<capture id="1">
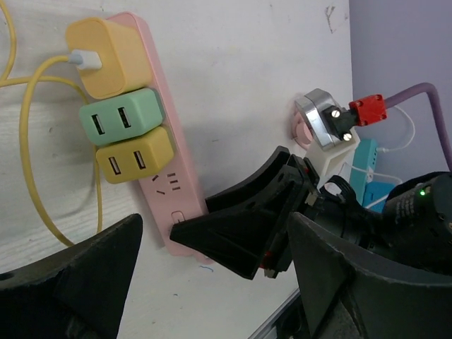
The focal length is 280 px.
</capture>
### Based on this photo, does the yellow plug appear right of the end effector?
nope

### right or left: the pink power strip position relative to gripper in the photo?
left

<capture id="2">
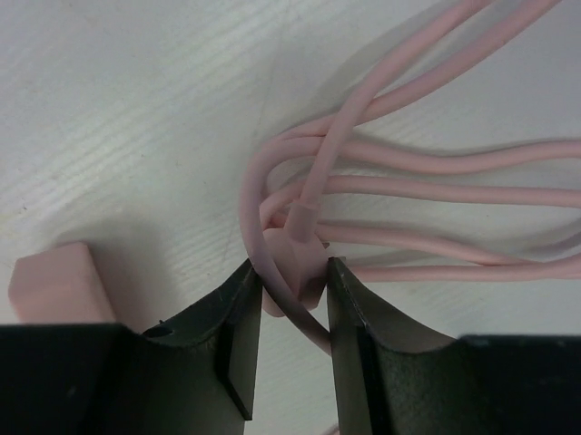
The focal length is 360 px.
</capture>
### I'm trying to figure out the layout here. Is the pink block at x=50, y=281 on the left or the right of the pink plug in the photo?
left

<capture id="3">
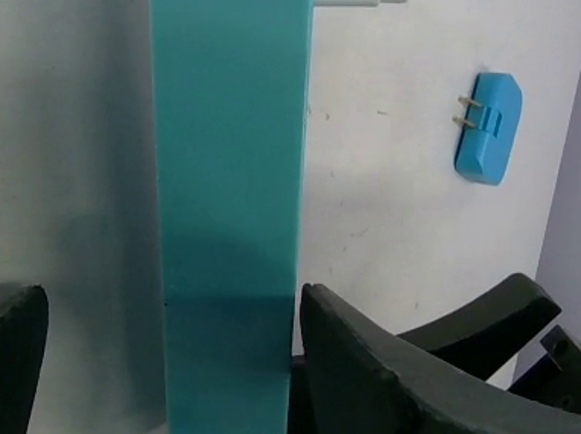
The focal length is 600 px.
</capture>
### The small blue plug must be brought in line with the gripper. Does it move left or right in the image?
left

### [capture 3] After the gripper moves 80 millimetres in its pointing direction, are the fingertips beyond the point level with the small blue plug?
nope

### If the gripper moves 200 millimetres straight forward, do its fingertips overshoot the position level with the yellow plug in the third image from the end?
yep

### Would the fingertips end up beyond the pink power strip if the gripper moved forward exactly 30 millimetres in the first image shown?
nope

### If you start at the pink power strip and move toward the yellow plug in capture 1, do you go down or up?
up

